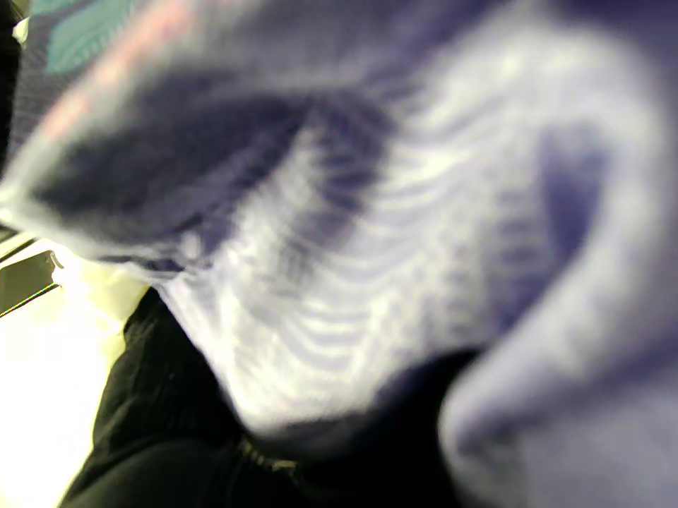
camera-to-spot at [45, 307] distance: 850 millimetres
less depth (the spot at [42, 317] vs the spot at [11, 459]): the spot at [11, 459]
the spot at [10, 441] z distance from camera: 726 millimetres
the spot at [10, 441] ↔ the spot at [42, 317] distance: 264 millimetres
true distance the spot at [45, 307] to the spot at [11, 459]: 323 millimetres
